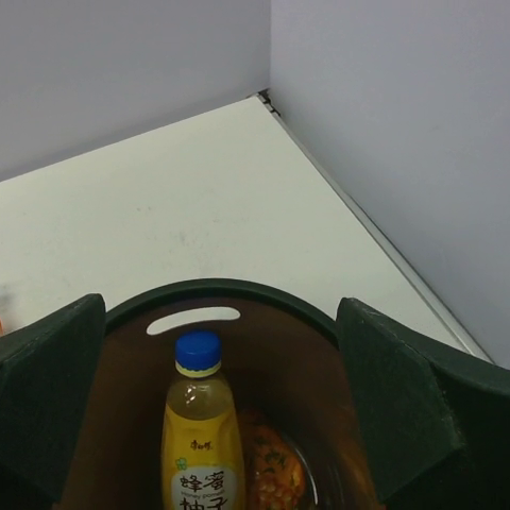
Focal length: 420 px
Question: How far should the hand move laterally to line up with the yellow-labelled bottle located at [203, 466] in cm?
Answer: left: 1.4 centimetres

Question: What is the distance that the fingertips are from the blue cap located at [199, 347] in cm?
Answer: 12.8 centimetres

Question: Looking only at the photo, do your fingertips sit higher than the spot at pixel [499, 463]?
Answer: yes

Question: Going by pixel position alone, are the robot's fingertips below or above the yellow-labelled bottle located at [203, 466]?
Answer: above

